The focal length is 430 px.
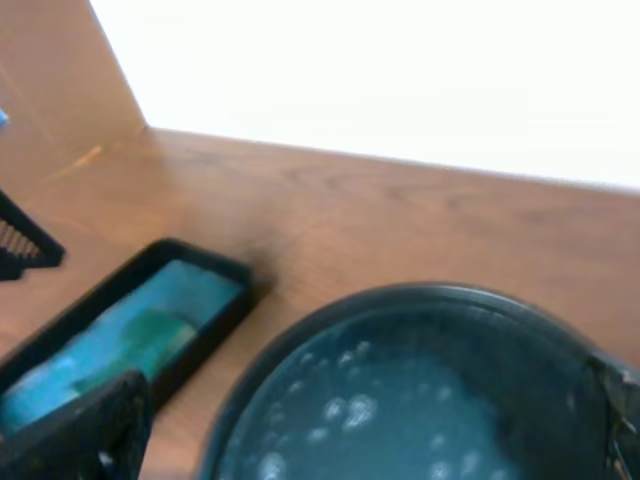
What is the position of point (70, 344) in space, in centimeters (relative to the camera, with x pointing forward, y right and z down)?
(53.2, -29.4, 12.4)

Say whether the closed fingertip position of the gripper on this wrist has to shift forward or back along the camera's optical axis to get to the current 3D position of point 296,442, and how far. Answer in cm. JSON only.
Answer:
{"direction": "forward", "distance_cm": 28.0}

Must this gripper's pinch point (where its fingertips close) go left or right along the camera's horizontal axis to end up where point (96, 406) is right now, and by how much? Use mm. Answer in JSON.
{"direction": "left", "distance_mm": 46}

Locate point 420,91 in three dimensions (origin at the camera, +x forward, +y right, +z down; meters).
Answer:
(0.617, 0.147, -0.216)

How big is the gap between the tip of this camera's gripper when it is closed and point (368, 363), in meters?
0.338

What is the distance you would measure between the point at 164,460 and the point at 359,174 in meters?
0.477

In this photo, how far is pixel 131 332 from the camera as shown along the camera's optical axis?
49.4 centimetres

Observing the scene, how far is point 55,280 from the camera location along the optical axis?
65.1 centimetres

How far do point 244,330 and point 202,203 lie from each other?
0.310 meters

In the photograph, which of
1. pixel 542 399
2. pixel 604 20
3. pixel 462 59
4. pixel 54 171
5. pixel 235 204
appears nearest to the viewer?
pixel 542 399

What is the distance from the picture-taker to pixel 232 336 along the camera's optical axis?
49.3 cm

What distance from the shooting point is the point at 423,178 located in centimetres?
65.3

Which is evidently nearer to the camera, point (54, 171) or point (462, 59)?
point (462, 59)

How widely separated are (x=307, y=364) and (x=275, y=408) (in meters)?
0.052

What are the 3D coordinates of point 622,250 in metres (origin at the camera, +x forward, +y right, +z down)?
(0.460, 0.341, 0.011)

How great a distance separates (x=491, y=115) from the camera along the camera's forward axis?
0.580m

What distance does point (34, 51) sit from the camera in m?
0.865

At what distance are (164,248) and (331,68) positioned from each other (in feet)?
1.218

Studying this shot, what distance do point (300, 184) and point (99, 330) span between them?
1.161 ft

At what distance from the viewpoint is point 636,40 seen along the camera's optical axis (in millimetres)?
441

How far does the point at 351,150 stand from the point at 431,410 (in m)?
0.501

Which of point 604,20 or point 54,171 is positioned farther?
point 54,171

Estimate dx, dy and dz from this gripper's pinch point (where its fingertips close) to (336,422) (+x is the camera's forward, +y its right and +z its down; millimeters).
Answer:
(285, 8, 126)

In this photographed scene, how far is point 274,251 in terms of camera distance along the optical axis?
1.954ft

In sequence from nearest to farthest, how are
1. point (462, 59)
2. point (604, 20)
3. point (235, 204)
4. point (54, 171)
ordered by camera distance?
point (604, 20), point (462, 59), point (235, 204), point (54, 171)

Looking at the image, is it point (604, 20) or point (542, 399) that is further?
point (604, 20)

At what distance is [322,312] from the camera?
0.463 m
